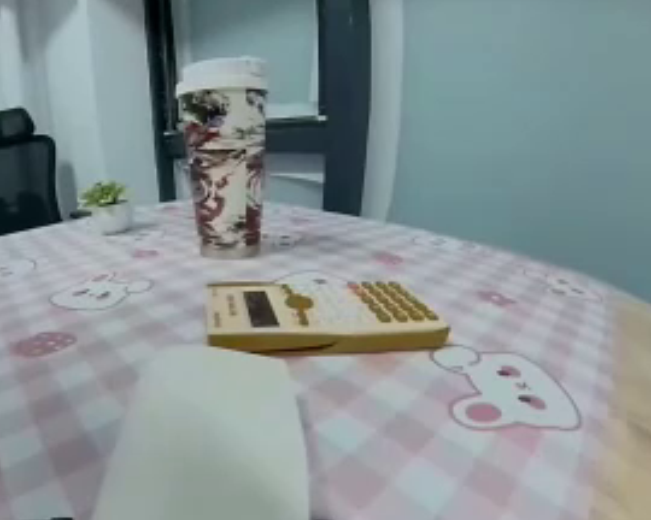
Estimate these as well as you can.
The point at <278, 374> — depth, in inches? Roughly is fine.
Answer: 5 in
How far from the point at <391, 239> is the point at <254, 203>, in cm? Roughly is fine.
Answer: 21 cm
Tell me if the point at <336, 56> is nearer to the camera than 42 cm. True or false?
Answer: False
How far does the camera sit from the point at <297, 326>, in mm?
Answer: 200 mm
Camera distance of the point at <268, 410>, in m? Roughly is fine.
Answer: 0.11 m
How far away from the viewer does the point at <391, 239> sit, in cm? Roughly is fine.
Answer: 49 cm
